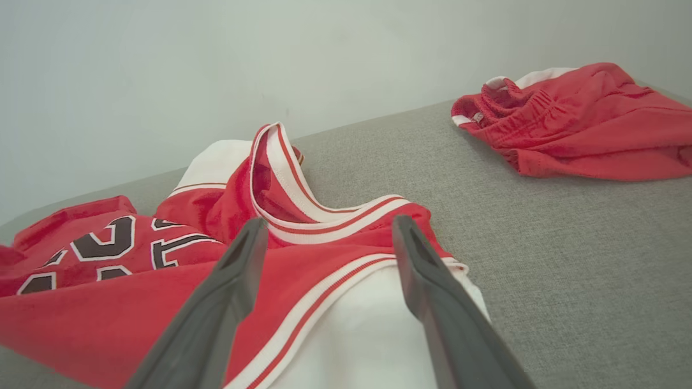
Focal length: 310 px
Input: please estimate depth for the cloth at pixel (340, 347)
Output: 15.3 cm
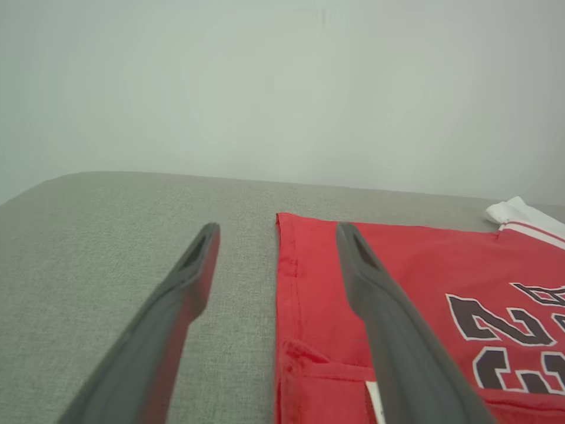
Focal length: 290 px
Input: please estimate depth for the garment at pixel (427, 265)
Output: 27.5 cm
